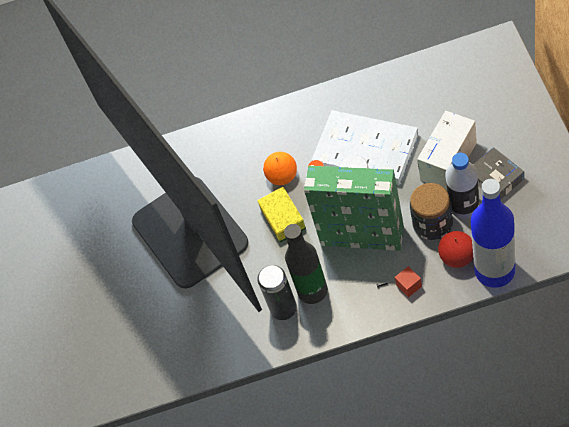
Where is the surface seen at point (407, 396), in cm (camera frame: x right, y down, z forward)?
(30.0, 44.6, 290.3)

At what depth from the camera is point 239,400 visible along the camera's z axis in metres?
2.975

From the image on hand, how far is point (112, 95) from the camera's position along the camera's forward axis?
2.124m

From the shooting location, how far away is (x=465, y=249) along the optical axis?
2228mm

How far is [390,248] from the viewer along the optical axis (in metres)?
2.315

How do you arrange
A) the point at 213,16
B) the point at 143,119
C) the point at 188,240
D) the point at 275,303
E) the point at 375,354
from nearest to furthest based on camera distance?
the point at 143,119 < the point at 275,303 < the point at 188,240 < the point at 375,354 < the point at 213,16

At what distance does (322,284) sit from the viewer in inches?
88.75

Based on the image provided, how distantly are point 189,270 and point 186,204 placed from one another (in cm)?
26.6

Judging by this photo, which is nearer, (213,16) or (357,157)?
(357,157)

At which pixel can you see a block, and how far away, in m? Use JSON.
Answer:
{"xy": [408, 281], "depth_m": 2.241}

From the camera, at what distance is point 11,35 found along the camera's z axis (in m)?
3.738

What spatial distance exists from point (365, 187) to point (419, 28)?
1427 mm

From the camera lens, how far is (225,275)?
2.356 metres

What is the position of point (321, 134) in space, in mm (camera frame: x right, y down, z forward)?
(76, -164, 2488)

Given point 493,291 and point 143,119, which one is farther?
point 493,291

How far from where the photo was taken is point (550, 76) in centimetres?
261.4

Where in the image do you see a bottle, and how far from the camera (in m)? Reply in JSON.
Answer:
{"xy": [462, 186], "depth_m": 2.229}

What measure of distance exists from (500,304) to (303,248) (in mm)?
997

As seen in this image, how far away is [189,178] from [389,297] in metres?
0.565
